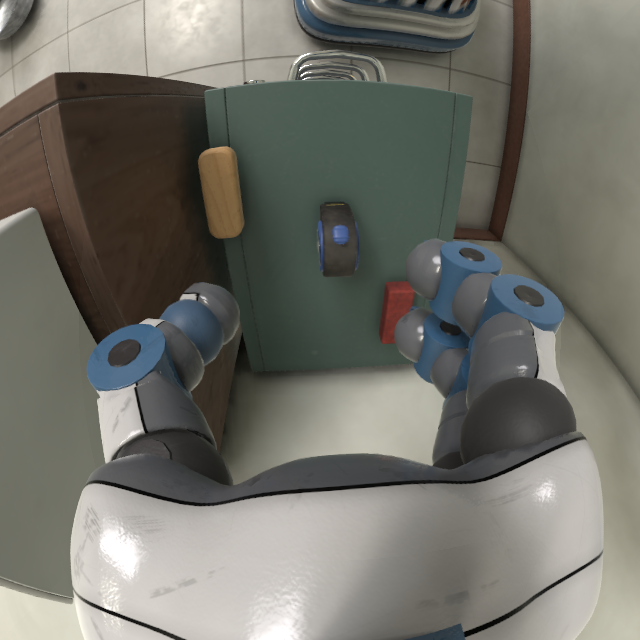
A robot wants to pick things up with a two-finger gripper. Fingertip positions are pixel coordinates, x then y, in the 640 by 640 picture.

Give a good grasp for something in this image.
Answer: [[307, 241], [366, 240]]

